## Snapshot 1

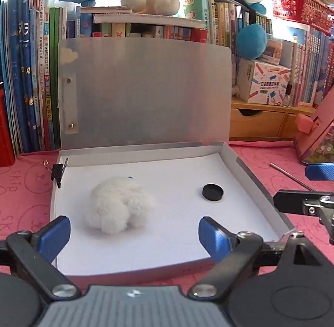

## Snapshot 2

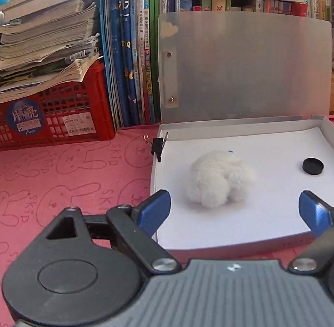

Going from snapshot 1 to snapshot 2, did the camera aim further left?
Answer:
Yes.
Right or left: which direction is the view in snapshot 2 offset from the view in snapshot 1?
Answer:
Left.
